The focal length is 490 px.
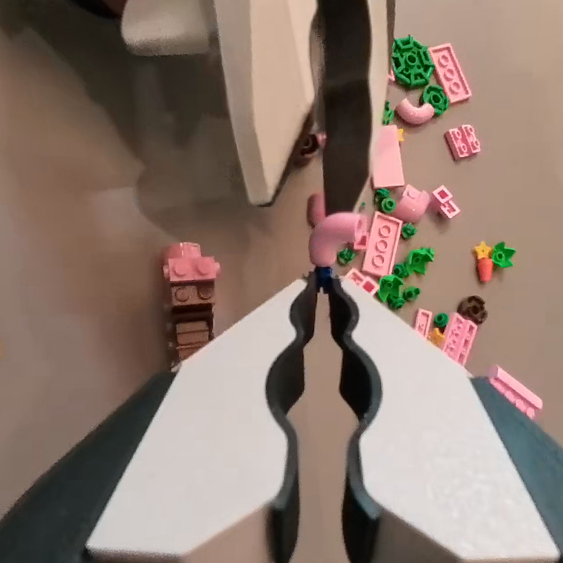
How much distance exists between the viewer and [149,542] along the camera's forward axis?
6.4 cm

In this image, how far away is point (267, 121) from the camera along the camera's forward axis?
0.385 feet

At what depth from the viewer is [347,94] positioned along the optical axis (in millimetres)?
159

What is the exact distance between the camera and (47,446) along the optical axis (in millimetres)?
196

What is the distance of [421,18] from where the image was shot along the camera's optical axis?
28.2 centimetres

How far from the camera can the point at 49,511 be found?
0.229 feet

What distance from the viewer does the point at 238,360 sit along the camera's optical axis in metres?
0.098

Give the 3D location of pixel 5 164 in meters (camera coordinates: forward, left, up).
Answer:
(0.214, 0.108, 0.045)

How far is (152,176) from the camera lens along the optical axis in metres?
0.228

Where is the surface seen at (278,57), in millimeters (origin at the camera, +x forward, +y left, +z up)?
(117, -1, 50)

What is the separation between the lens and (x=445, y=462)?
7.2 cm
